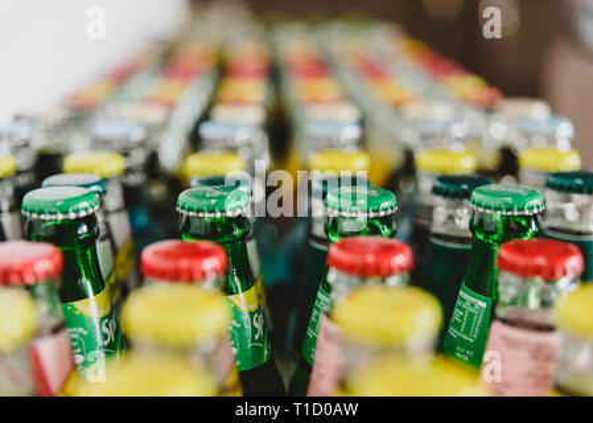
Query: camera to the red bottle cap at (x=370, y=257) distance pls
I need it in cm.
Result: Somewhere near 30.5 centimeters.
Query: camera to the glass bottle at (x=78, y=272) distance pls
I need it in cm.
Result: Somewhere near 35.4 centimeters.
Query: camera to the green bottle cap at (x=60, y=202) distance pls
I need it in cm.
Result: Somewhere near 34.2 centimeters.
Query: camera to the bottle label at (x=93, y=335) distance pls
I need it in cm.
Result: Somewhere near 34.6 centimeters.
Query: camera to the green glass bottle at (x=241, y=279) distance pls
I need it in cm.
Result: Somewhere near 36.1 centimeters.
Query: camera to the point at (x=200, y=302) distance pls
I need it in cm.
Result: Somewhere near 27.7 centimeters.
